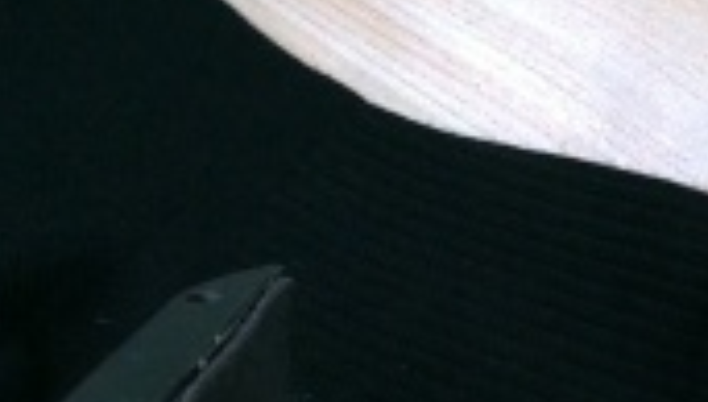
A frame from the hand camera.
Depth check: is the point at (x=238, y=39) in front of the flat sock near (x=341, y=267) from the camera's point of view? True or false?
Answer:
False.
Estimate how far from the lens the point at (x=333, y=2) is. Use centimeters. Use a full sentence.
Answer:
The point at (x=333, y=2) appears at a camera distance of 19.4 cm.
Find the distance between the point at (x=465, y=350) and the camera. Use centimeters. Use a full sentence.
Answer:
The range from the camera to the point at (x=465, y=350) is 14.3 cm.
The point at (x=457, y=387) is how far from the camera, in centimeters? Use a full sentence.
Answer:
The distance between the lens and the point at (x=457, y=387) is 14.0 cm.
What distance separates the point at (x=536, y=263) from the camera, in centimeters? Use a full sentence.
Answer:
The point at (x=536, y=263) lies at roughly 14.6 cm from the camera.
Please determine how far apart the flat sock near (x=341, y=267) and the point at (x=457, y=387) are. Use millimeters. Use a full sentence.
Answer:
The distance of the flat sock near (x=341, y=267) from the point at (x=457, y=387) is about 31 mm.
